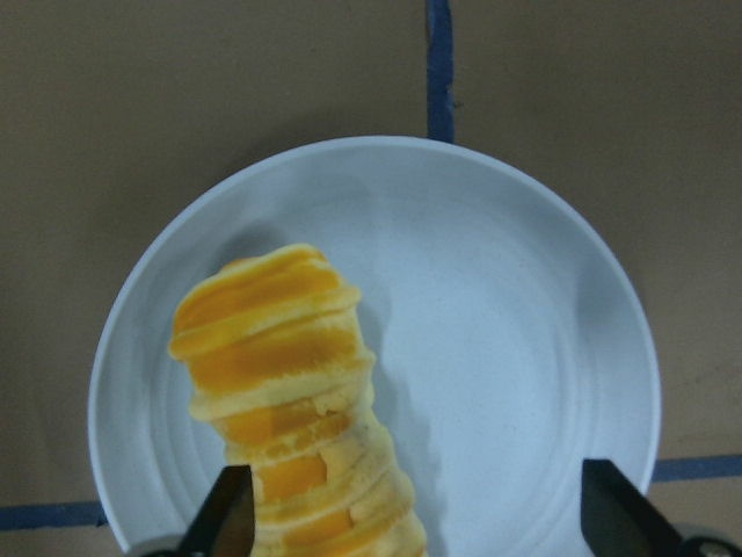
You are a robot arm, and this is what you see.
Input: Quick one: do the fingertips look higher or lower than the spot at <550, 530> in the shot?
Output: higher
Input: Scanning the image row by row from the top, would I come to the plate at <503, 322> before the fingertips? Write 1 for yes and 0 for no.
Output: 1
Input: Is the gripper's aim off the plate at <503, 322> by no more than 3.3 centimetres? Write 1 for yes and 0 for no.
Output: 0
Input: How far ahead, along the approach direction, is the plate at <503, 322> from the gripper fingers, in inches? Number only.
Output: 2.2
